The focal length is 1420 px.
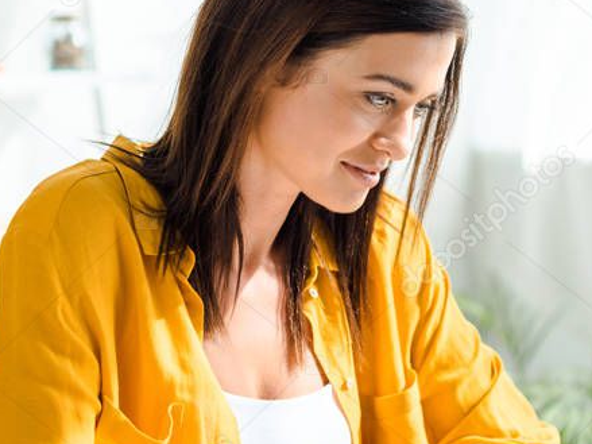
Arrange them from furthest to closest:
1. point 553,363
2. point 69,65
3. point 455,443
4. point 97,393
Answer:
1. point 553,363
2. point 69,65
3. point 455,443
4. point 97,393

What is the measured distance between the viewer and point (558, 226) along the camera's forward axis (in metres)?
3.61

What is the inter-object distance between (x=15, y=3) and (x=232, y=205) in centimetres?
161

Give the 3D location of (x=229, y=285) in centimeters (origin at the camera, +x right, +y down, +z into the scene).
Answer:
(-8, 7, 168)

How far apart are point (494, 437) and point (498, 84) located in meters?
2.14

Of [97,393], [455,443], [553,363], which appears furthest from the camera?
[553,363]

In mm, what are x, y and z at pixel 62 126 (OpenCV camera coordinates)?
(-513, -210, 3213)

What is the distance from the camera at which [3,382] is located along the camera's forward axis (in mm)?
1372

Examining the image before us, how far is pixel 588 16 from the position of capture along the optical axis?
3457 mm

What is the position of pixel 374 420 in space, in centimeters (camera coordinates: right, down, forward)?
(10, 24, 174)

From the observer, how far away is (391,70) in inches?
59.8

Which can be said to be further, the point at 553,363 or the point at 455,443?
the point at 553,363

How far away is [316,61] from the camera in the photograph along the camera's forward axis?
1538mm

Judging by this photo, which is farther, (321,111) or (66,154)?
(66,154)

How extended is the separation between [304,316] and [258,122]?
0.26 meters

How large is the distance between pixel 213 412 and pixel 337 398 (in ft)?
0.71

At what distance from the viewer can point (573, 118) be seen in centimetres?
353

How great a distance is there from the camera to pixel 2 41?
3.10m

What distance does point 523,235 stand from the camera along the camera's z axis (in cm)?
371

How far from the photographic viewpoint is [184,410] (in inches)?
59.5

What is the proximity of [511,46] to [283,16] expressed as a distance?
2251 mm

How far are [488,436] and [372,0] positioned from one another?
561 mm
